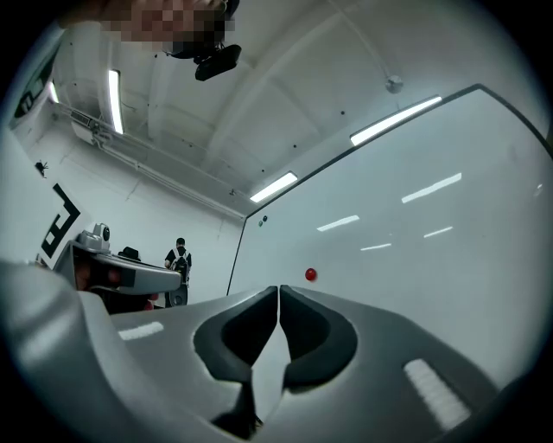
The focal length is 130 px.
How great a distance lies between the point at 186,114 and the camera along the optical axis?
6.051ft

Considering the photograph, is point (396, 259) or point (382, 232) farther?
point (382, 232)

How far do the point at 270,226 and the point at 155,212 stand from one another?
3.27 m

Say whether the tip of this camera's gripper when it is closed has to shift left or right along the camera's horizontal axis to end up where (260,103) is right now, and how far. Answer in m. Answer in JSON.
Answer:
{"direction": "left", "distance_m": 0.254}

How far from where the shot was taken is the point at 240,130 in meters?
2.19

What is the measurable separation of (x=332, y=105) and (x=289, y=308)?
257.8 cm

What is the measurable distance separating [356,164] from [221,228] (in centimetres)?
340.9

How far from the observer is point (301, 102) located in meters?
1.64

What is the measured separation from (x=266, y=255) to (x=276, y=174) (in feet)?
9.25

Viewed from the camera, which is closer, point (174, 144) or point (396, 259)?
point (396, 259)

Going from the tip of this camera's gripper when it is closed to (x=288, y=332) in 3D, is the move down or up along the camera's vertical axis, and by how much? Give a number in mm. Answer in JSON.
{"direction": "down", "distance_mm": 35}

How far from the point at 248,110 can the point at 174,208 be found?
2661 mm

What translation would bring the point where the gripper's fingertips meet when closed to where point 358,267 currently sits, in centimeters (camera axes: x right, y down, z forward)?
(16.5, 3.8, 11.5)

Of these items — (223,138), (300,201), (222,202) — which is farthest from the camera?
(222,202)

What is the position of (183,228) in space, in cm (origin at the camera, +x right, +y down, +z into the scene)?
(-217.8, 18.9, 269.5)

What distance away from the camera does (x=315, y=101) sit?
1.59 metres

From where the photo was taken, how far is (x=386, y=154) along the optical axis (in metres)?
0.24

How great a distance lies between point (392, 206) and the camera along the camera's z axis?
0.20 meters

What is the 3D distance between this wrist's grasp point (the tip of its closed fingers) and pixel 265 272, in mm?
387

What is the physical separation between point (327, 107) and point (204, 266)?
3.97m

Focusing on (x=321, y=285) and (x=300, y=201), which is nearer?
(x=321, y=285)

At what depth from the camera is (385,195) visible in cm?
22.1

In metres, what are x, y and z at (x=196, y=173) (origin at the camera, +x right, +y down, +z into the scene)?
(-2.027, -1.203, 2.918)

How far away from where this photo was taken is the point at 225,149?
8.540ft

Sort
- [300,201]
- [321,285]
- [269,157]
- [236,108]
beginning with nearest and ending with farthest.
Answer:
[321,285] < [300,201] < [236,108] < [269,157]

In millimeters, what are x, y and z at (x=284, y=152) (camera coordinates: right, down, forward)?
(175, -1436, 2572)

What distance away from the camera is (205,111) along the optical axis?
1829 millimetres
